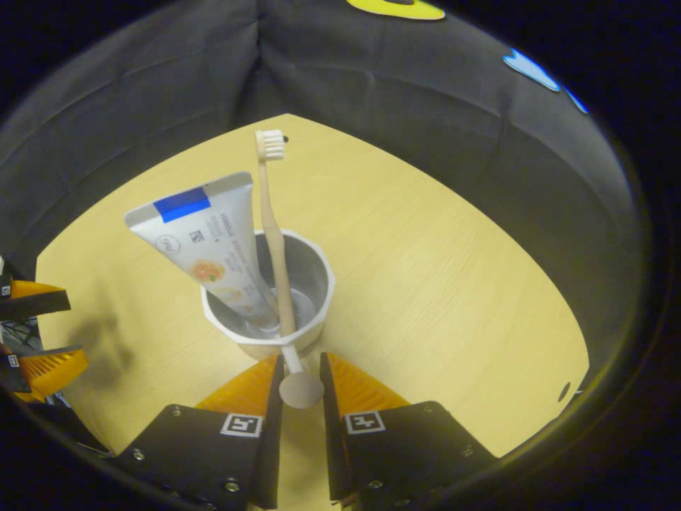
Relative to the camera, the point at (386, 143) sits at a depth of 45.3cm.
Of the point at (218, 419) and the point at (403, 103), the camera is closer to the point at (218, 419).
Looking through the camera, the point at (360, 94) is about 40.1cm away.
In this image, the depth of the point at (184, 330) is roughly 19.8cm.
